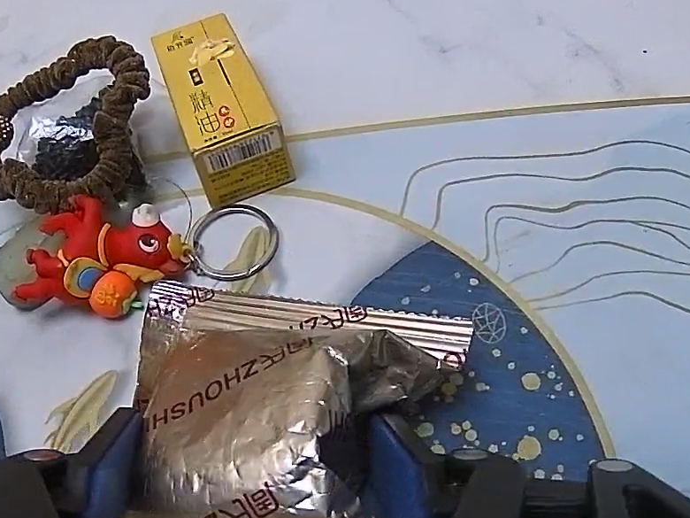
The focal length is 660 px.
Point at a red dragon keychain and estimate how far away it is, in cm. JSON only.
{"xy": [95, 264], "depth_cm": 20.2}
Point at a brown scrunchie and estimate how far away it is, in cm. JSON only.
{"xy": [59, 140], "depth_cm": 22.5}
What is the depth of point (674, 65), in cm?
22.8
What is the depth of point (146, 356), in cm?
15.5
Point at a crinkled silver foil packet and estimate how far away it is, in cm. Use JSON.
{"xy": [263, 436], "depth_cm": 12.2}
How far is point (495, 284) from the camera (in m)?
0.191
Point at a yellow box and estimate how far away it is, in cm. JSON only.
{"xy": [232, 113], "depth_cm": 21.0}
